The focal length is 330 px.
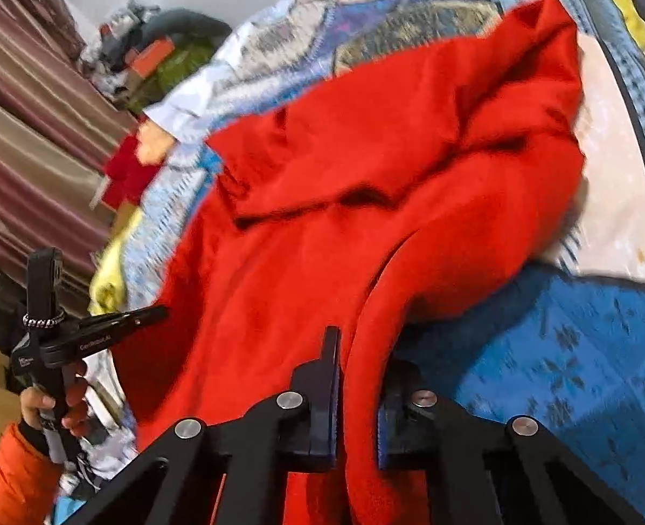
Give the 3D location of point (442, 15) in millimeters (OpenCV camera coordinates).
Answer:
(138, -297, 298)

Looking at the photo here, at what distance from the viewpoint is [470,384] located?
139 mm

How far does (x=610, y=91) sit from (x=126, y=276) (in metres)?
0.631

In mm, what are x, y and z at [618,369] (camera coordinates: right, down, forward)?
(130, 51, 98)

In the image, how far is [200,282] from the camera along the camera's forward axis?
33.1 cm

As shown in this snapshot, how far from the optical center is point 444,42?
0.232 metres

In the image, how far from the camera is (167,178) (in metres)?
0.513

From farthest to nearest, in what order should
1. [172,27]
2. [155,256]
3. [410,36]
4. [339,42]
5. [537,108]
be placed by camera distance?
[172,27] > [339,42] > [155,256] > [410,36] > [537,108]

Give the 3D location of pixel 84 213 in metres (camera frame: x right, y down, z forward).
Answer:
(-1.299, -0.241, 1.444)

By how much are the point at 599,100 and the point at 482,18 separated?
0.597ft

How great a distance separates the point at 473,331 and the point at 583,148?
16.0 centimetres

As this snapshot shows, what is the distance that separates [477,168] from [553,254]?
78 millimetres

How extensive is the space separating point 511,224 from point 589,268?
0.055 m

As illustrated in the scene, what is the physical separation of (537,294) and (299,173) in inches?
9.05

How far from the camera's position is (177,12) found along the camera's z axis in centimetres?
120.8

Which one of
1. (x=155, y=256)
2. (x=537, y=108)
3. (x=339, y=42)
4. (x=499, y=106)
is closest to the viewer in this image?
(x=537, y=108)

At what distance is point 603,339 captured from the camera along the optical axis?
0.363 feet

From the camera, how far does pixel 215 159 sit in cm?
51.7

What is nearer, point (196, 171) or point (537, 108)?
point (537, 108)

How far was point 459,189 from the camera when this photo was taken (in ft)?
0.640

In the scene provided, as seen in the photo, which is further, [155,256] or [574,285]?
[155,256]

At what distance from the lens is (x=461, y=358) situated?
14.9cm

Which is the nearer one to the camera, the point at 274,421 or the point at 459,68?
the point at 274,421
